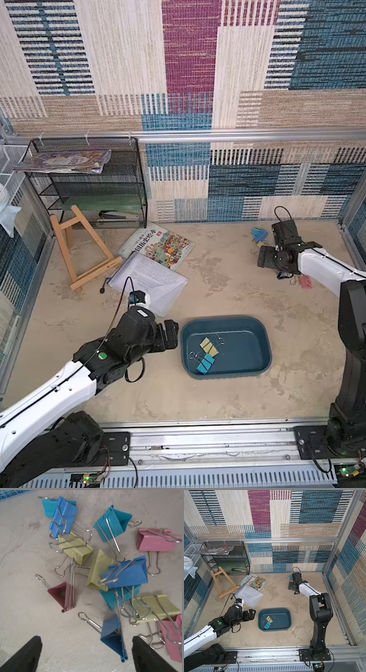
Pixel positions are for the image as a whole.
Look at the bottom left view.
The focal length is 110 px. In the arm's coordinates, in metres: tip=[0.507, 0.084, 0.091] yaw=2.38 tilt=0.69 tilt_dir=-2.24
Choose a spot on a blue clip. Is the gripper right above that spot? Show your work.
Blue clip: at (112, 633)
Spot straight below the gripper: (90, 628)
Gap right in the image ~ 0.026 m
Gap up in the image ~ 0.004 m
Image right, in the arm's axes = (cos(yaw), sin(yaw)) = (cos(2.38), sin(2.38)) = (-0.724, 0.690)
Image up, in the arm's axes = (-sin(yaw), cos(yaw)) = (-0.690, -0.724)
Move = gap right * image right + gap up * image up = 0.026 * (-0.724, 0.690) + 0.004 * (-0.690, -0.724) = (-0.022, 0.015) m
Goal = tip + move = (0.507, 0.084) + (-0.022, 0.015) = (0.485, 0.099) m
Distance to move = sqrt((-0.022)**2 + 0.015**2) = 0.027 m
Lined up (within 0.02 m)? 0.027 >= 0.02, so no
